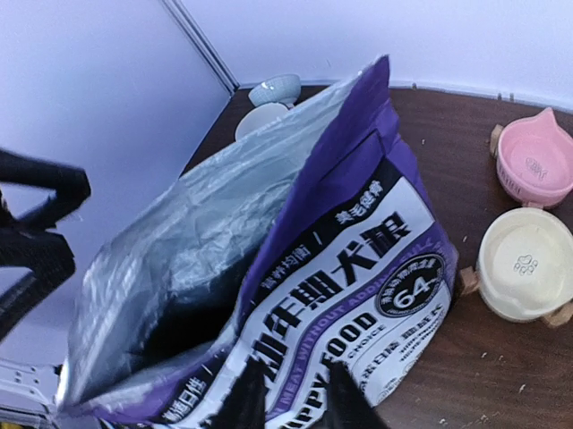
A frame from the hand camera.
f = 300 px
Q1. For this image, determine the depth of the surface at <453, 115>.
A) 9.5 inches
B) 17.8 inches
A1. B)

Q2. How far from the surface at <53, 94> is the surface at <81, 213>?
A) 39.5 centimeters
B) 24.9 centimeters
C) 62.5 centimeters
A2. B)

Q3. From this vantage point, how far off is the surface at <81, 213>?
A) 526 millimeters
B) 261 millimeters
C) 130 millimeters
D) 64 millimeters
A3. A)

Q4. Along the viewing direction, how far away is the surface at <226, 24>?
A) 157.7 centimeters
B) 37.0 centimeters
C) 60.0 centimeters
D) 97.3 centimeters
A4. C)

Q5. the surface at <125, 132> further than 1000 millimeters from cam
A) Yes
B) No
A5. B)

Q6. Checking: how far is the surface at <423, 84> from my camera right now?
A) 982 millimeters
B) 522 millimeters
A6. B)

